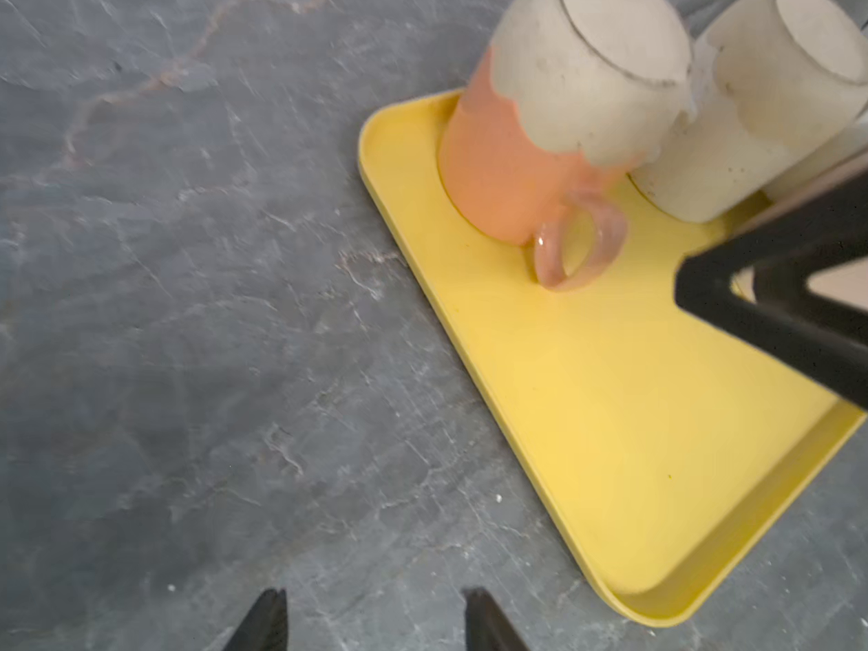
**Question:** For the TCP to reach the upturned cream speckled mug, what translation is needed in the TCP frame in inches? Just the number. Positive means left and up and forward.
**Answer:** [-7.8, 3.3, 7.9]

